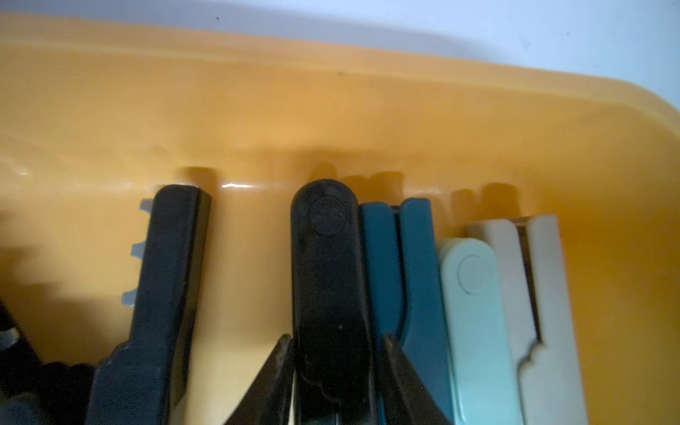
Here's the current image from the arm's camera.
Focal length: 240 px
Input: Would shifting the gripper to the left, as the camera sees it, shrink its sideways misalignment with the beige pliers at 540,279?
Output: no
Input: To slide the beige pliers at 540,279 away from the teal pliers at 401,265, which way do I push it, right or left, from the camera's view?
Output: right
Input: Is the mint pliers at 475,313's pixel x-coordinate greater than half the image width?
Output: yes
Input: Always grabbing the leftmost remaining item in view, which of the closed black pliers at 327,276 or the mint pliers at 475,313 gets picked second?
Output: the mint pliers
